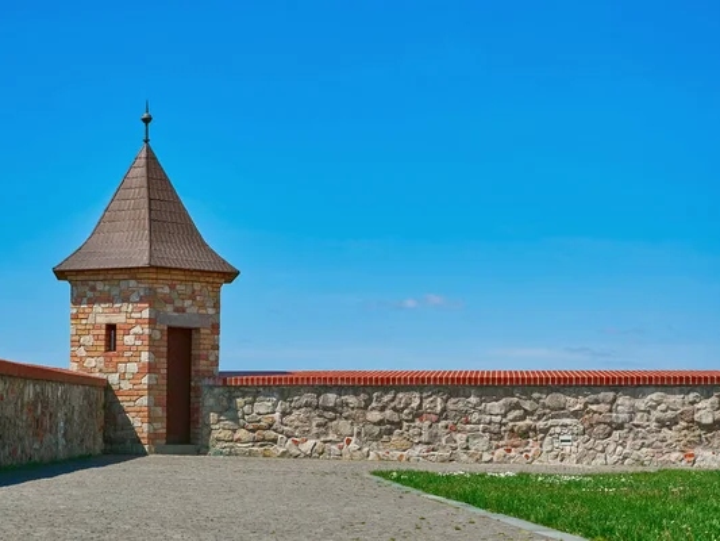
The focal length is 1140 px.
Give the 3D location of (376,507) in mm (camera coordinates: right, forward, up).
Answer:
(165, 11579, -2412)

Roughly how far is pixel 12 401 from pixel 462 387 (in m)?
8.66

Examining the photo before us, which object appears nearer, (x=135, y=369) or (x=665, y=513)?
(x=665, y=513)

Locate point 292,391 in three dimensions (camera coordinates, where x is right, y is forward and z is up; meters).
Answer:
(-1.32, 22.26, -2.37)

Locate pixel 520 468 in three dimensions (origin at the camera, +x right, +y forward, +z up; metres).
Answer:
(2.85, 20.21, -3.51)

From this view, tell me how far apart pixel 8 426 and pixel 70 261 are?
7.32 meters

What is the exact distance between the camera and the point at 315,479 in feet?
51.6

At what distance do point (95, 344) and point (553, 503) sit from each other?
13672mm

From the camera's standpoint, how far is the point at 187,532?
943cm

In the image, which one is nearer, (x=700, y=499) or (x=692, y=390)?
(x=700, y=499)

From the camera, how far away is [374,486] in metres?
14.5

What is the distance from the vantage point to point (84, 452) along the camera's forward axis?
21125 millimetres

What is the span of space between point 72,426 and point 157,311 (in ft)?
11.2

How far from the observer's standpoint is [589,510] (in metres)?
10.9

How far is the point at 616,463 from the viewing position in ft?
70.5

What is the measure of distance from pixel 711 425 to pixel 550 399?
3011mm

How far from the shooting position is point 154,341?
22.8m

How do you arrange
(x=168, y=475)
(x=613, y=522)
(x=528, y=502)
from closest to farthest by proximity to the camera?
(x=613, y=522), (x=528, y=502), (x=168, y=475)

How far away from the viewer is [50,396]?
18953mm

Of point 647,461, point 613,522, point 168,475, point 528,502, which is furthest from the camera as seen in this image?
point 647,461

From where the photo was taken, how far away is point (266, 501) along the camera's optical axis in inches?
484

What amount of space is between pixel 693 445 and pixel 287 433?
304 inches
